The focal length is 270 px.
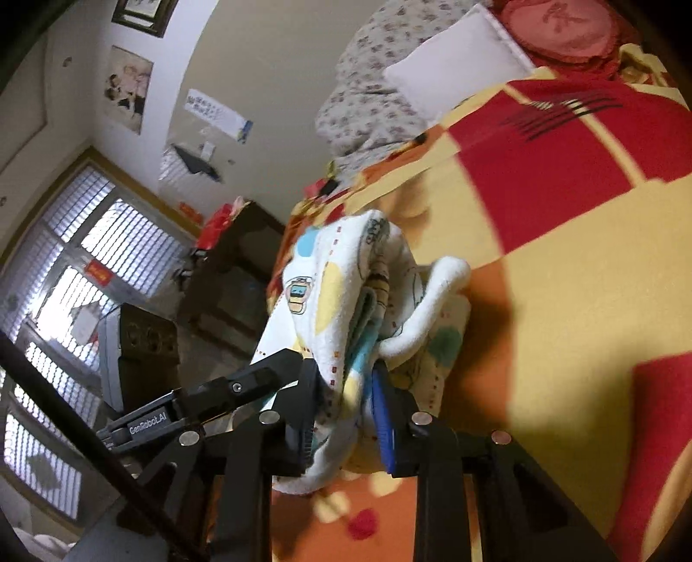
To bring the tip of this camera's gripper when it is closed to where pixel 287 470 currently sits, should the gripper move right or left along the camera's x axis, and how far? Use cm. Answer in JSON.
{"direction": "left", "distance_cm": 1.8}

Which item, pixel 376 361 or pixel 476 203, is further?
pixel 476 203

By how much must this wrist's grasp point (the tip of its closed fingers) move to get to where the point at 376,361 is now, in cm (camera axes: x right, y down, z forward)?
(1.5, -0.7, -1.1)

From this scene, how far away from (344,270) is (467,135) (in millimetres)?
341

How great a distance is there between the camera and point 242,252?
2269 mm

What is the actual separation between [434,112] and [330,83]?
0.708 m

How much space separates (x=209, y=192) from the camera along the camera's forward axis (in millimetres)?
1806

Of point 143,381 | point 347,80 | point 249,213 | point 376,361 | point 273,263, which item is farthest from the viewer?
point 273,263

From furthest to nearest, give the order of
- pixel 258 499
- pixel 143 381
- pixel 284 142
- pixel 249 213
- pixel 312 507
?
pixel 249 213, pixel 284 142, pixel 312 507, pixel 143 381, pixel 258 499

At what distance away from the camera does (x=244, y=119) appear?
3.955 ft

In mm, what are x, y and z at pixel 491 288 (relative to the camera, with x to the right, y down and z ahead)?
(117, -7, 184)

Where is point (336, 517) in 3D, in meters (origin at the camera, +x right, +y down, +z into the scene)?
(-0.004, 0.186, 0.168)

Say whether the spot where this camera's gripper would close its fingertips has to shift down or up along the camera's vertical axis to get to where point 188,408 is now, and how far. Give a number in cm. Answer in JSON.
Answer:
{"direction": "down", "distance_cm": 1.9}

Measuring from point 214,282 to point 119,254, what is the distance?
1.248 m

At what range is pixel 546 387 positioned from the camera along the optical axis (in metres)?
0.116

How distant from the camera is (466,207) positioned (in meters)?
0.211

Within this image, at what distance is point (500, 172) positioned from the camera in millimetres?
177

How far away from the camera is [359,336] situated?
4.64 inches

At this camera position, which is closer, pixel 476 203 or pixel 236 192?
pixel 476 203

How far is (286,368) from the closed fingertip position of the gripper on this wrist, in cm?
3.7

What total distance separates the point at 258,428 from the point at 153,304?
8.080 ft

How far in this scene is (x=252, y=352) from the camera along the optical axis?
2250 mm

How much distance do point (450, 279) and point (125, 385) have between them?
0.209m

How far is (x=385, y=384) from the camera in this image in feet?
0.321

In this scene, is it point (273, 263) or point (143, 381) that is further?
point (273, 263)

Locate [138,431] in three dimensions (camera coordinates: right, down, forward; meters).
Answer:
(-0.110, 0.072, 0.099)

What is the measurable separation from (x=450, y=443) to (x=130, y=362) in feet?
0.636
